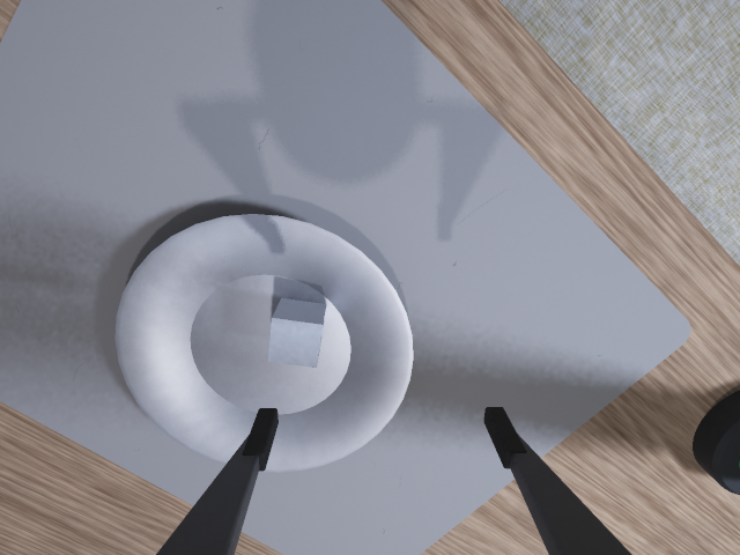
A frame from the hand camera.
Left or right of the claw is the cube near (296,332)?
left
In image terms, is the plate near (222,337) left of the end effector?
yes
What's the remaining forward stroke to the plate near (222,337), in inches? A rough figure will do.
roughly 4 in
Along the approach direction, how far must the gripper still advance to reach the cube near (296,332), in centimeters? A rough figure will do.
roughly 7 cm
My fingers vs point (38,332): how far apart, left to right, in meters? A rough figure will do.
left 0.22 m
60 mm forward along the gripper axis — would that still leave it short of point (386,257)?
yes
